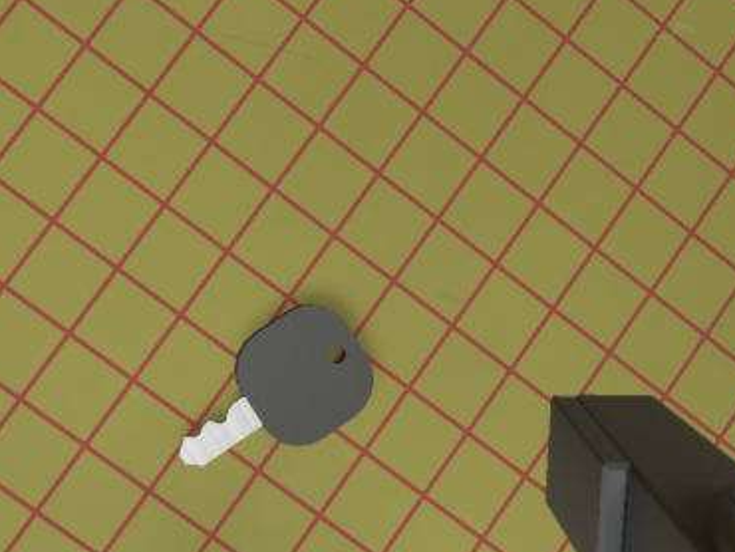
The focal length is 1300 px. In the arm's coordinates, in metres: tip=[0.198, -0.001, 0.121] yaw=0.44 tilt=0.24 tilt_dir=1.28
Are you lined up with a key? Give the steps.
Key: pixel (291, 384)
Where the gripper would land: (95, 310)
Error right in the image ≈ 0.042 m
Error up in the image ≈ -0.016 m
Image right, in the arm's axes = (cos(yaw), sin(yaw)) = (cos(0.44), sin(0.44)) = (0.905, 0.426)
Image up, in the arm's axes = (-sin(yaw), cos(yaw)) = (-0.426, 0.905)
Move = error right × image right + error up × image up = 0.042 × (0.905, 0.426) + (-0.016) × (-0.426, 0.905) = (0.045, 0.003) m
New position = tip + move = (0.198, -0.001) + (0.045, 0.003) = (0.243, 0.002) m
Length of the move = √(0.045² + 0.003²) = 0.045 m
Lined up (within 0.02 m)? 0.045 ≥ 0.02, so no
